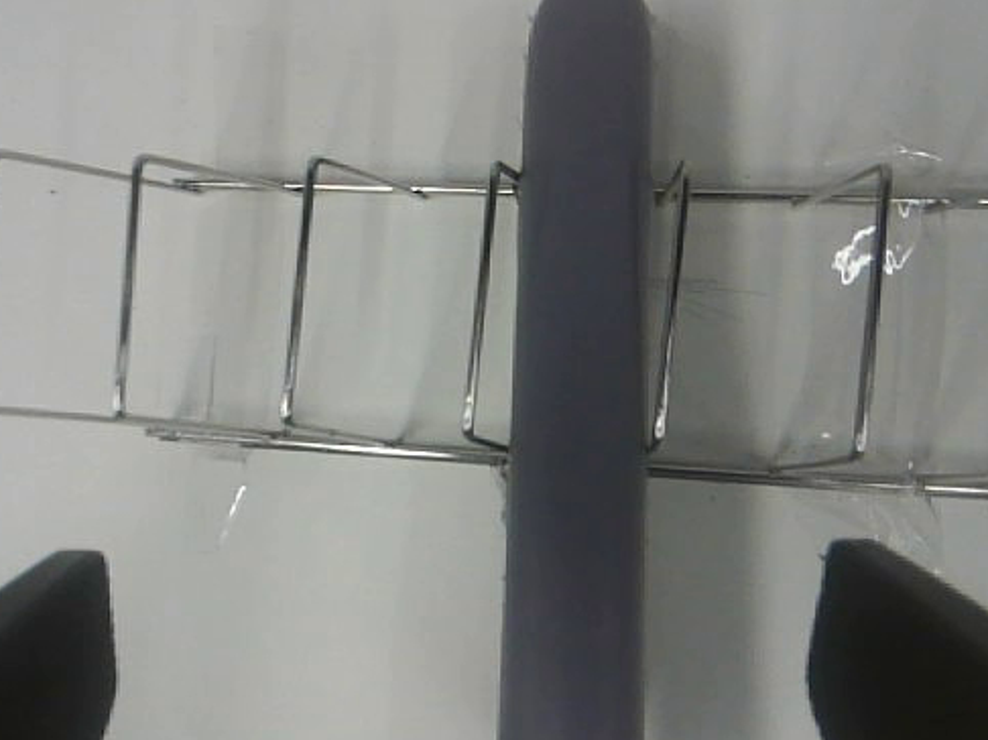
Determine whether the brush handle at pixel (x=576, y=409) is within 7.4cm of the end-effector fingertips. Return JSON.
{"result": false}

